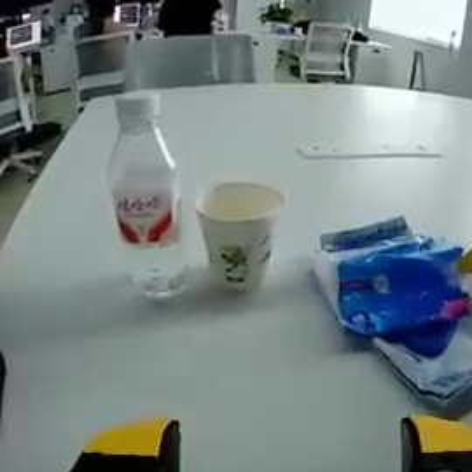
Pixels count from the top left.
What's the paper cup's width? [cm]
6
Report the depth value at the paper cup. [cm]
30
What is the true length of the paper cup, not its size in pixels? [cm]
9
